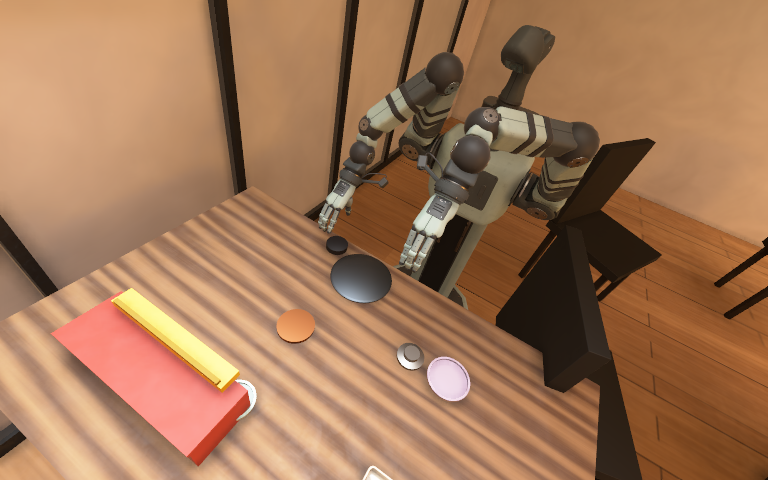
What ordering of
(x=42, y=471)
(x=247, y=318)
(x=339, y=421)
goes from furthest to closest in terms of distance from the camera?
1. (x=42, y=471)
2. (x=247, y=318)
3. (x=339, y=421)

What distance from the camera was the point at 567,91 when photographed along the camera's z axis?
3325mm

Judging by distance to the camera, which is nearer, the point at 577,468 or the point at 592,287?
the point at 577,468

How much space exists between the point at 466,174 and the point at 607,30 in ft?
11.325

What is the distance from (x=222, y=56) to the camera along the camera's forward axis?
1.117m

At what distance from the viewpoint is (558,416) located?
777 millimetres

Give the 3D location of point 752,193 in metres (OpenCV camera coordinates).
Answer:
(3.368, -0.425, 3.035)

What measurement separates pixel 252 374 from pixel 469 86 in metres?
3.868

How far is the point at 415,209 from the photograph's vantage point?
2.557m

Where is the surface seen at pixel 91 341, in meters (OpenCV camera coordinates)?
(-0.545, 0.189, 0.618)

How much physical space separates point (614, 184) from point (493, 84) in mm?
2182

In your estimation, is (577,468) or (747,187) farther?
(747,187)

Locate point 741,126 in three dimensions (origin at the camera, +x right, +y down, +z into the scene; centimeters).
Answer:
(306.0, -97.1, 284.1)

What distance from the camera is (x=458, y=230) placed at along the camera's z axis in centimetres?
134.4

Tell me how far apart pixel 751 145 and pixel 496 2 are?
8.496ft

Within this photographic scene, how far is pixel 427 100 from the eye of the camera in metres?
0.817

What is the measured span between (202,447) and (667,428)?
2.133 metres

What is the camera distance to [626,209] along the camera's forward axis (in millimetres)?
3229

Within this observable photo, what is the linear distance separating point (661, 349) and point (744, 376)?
506mm

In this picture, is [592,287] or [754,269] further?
[754,269]

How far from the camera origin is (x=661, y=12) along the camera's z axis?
107.22 inches

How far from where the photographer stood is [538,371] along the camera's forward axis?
0.853 metres

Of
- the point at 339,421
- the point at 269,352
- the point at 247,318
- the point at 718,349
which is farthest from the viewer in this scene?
the point at 718,349
